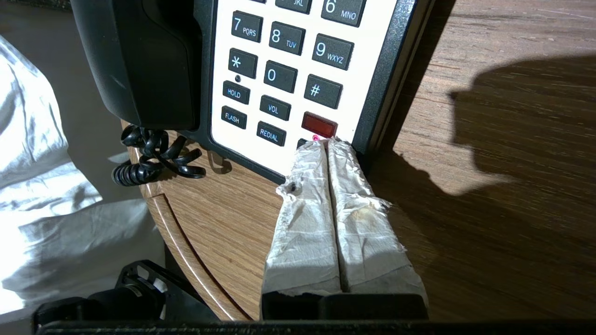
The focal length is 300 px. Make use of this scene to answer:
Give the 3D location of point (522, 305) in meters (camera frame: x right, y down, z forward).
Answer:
(0.098, 0.061, 0.131)

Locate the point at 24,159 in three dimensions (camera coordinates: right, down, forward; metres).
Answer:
(-0.387, -0.013, 0.410)

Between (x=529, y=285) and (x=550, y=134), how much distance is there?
66 mm

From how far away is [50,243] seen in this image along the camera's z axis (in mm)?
505

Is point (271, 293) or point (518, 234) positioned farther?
point (518, 234)

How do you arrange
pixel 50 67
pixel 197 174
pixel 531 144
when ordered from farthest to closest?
pixel 50 67 > pixel 197 174 > pixel 531 144

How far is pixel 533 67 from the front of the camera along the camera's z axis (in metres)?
0.106

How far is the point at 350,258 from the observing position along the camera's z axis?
7.4 cm

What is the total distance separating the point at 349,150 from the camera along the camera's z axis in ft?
0.368

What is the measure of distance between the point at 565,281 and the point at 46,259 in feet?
2.235

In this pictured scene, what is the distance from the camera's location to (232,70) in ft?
0.421

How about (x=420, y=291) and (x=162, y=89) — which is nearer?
(x=420, y=291)

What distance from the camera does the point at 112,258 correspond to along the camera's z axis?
0.598 m

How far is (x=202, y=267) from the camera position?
226mm

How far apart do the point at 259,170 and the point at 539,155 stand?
0.115 m

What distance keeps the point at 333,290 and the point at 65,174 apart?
52.9 cm

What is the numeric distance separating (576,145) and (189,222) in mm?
221

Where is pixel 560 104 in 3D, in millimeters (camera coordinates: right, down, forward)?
(92, -23, 105)

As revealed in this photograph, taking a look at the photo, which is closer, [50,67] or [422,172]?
[422,172]

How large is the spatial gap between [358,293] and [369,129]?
0.063 meters

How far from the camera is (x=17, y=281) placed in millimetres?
492

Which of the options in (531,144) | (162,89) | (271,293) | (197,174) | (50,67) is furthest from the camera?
(50,67)

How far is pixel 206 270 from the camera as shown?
0.745 ft
